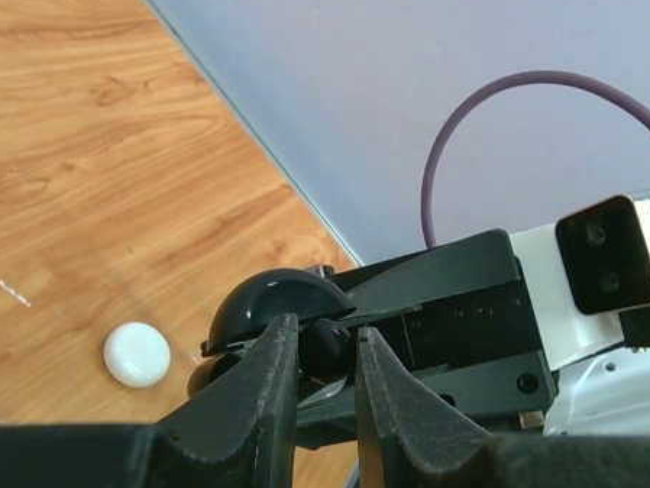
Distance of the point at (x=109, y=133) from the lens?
53.5 centimetres.

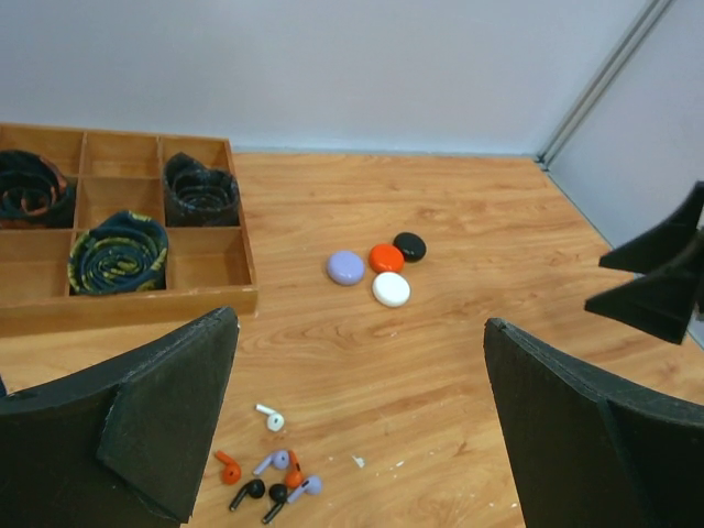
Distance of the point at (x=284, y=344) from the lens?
47.3 centimetres.

